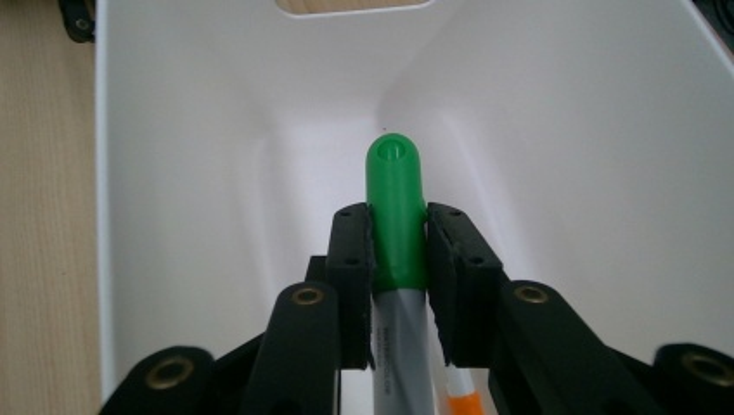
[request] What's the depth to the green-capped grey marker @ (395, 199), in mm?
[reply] 97 mm
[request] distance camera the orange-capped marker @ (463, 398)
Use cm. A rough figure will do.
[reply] 19 cm
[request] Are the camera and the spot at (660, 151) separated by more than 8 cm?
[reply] yes
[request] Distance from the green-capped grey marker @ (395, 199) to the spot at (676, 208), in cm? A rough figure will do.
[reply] 12 cm
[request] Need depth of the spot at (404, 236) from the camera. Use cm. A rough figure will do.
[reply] 9 cm
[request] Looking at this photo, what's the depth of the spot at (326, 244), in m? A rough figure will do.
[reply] 0.23 m
